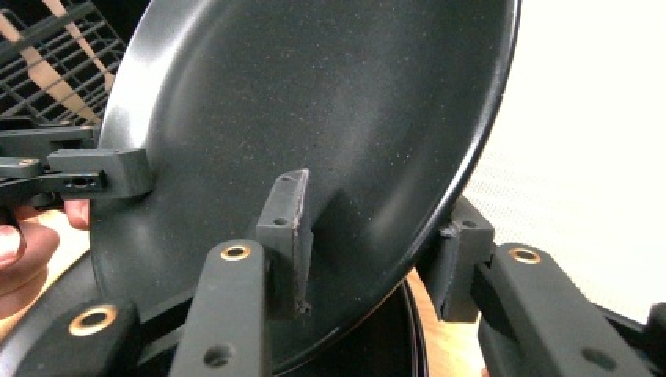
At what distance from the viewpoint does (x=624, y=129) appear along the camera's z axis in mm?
182

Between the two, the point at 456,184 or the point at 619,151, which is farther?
the point at 619,151

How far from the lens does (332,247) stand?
0.092 m

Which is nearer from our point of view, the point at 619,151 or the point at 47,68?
the point at 619,151

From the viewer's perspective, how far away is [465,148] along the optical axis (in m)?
0.071

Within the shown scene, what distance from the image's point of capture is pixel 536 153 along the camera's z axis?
191mm

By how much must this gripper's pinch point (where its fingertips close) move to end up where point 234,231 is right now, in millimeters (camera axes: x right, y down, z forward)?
(-45, 10, 13)

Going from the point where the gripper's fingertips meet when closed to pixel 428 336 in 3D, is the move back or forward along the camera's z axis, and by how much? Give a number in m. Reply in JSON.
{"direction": "forward", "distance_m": 0.033}

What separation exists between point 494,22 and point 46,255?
9.74 inches

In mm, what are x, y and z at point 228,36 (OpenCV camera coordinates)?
(-56, -82, 184)

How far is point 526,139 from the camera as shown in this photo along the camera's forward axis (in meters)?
0.200

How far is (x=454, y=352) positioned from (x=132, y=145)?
193 mm

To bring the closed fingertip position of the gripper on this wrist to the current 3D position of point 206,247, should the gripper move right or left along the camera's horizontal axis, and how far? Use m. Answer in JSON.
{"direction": "left", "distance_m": 0.058}

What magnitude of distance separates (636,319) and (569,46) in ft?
0.664

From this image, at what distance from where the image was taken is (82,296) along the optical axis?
7.05 inches

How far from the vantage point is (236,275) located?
0.202 ft

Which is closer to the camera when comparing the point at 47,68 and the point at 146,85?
the point at 146,85

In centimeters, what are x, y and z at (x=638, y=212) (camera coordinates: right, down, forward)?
(13.6, 1.1, 15.0)

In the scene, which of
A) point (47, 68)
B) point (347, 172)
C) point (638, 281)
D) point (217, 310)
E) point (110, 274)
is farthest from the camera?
point (47, 68)

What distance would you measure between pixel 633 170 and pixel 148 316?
0.687ft

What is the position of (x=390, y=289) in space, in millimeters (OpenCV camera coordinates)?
(13, 22, 75)

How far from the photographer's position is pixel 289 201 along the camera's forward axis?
3.15 inches

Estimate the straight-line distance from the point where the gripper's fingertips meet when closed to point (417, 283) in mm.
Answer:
71

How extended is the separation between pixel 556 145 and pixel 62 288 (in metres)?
0.285

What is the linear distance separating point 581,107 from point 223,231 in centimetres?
21.3

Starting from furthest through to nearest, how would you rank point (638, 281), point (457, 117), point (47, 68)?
point (47, 68)
point (638, 281)
point (457, 117)

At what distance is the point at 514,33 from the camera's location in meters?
0.072
